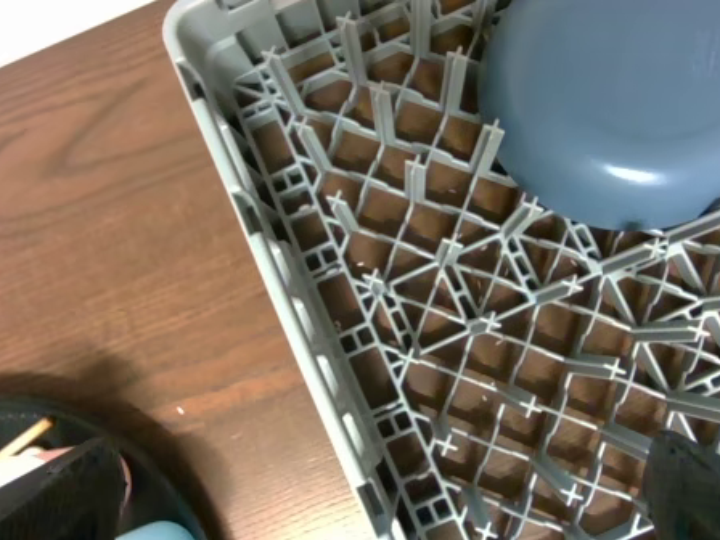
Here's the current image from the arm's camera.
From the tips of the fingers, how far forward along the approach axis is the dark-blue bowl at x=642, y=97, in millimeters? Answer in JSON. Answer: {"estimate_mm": 255}
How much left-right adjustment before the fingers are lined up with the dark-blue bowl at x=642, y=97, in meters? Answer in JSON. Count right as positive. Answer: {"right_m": 0.154}
